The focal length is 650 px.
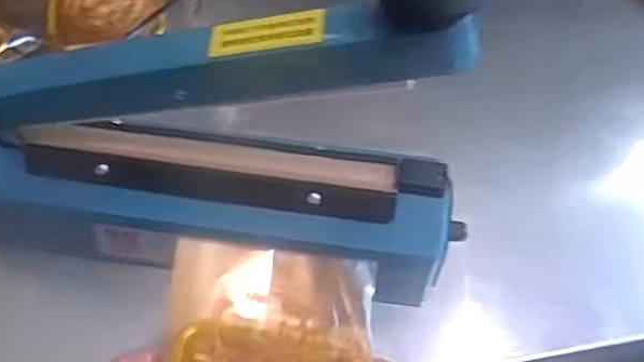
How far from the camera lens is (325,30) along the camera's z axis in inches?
10.96

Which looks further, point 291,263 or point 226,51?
point 291,263

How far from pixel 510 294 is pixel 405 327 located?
0.20 m

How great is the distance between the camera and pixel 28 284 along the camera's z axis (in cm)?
39.6

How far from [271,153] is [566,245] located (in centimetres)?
90.6

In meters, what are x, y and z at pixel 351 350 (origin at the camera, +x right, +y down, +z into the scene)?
(0.012, 0.077, 0.302)

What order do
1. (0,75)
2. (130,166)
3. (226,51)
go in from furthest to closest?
(130,166), (0,75), (226,51)

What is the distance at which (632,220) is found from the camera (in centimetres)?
110.4

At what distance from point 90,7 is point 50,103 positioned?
0.20 m

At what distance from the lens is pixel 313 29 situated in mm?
279

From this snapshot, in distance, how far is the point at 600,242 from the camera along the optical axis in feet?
3.76

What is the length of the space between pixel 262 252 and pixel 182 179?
82mm

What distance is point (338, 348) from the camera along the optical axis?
11.84 inches

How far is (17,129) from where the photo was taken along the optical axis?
1.131 feet

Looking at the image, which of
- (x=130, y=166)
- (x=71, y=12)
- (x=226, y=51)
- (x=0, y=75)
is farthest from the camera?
(x=71, y=12)

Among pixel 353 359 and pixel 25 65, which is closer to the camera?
pixel 353 359

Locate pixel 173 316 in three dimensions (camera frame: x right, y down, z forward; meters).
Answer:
(-0.070, 0.064, 0.302)

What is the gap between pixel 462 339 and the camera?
1236 millimetres

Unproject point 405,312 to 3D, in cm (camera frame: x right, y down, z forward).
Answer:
(14.6, 24.0, 121.8)

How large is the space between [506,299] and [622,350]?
0.20 metres

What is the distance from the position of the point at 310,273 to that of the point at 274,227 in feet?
0.22

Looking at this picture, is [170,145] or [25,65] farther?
[170,145]

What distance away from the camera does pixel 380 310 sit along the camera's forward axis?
1.23 metres
